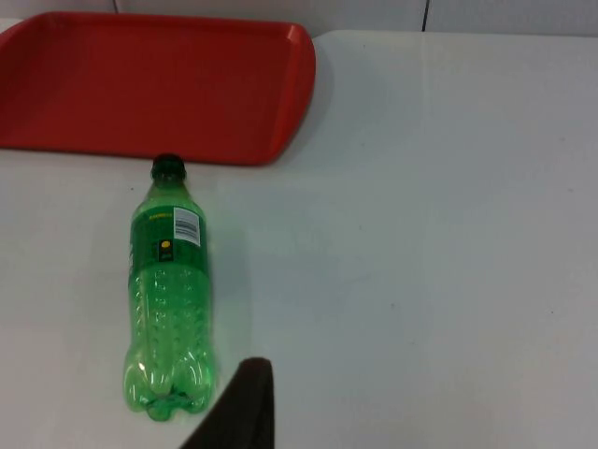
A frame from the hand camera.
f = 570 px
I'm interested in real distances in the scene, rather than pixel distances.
Distance of point x=183, y=218 relative to point x=555, y=334?
30.5 centimetres
What's the length of the vector from point x=494, y=65 to point x=153, y=231?
46.7 centimetres
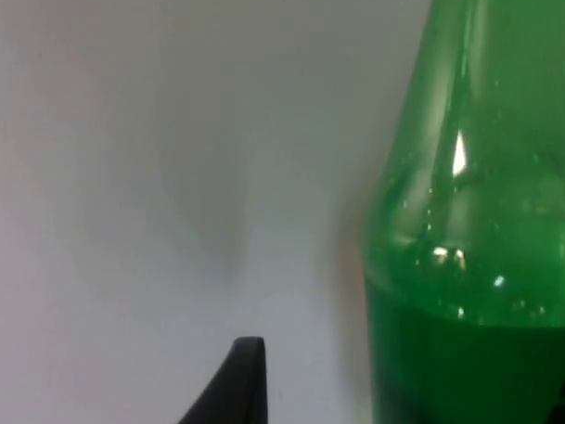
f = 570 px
Distance of point x=314, y=182 relative to point x=261, y=72?
3.1 centimetres
What's the length of the vector from point x=152, y=57 to point x=50, y=366?
8.9 centimetres
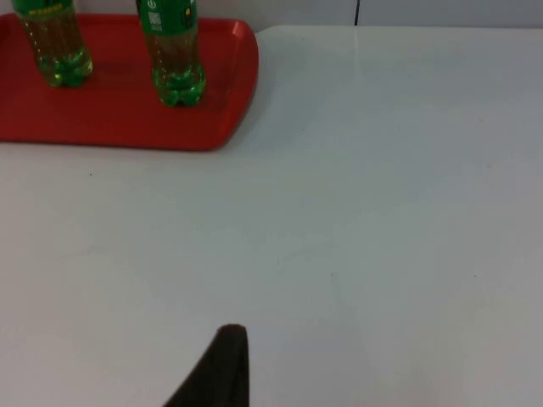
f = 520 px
Distance of point x=69, y=173 relative to point x=193, y=290?
20.7 centimetres
What's the length of the vector from point x=384, y=177 to point x=266, y=349?
22.9 centimetres
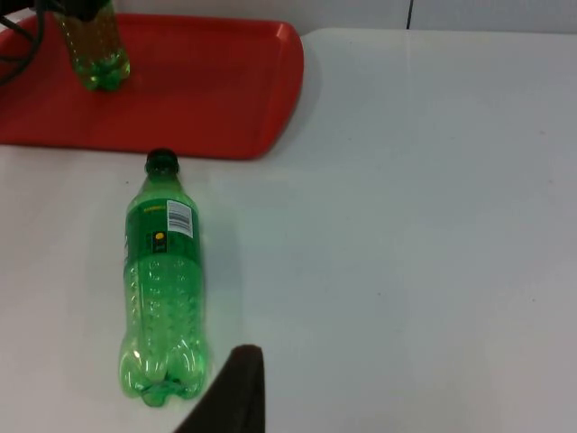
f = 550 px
Distance of point x=394, y=320 relative to point x=427, y=289?
4.4 centimetres
What's the length of the vector from point x=71, y=39 to point x=43, y=334?
33.3 centimetres
